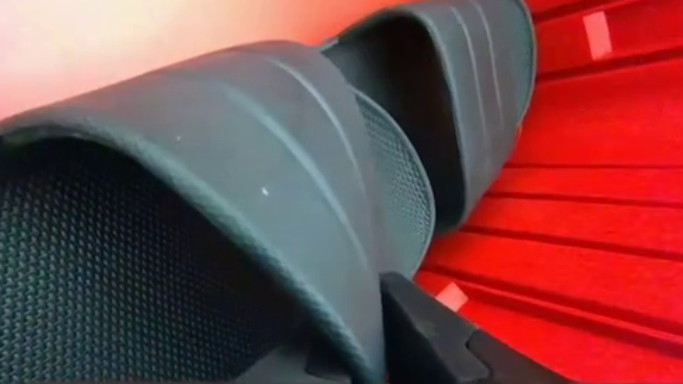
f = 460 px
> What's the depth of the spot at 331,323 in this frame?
I'd say 0.067 metres.
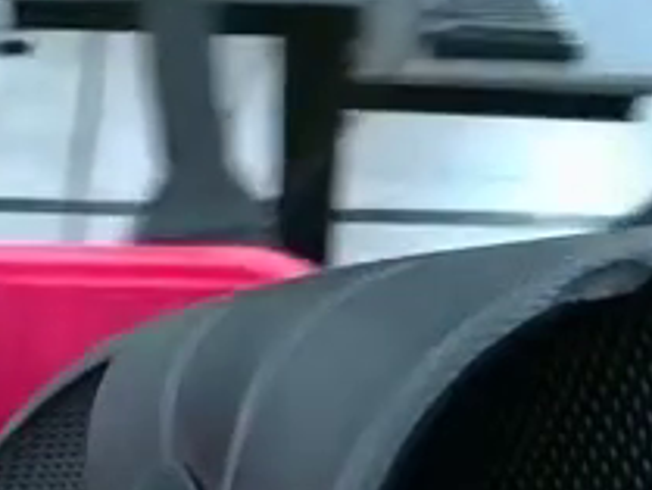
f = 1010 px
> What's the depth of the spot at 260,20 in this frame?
I'd say 1.121 metres.
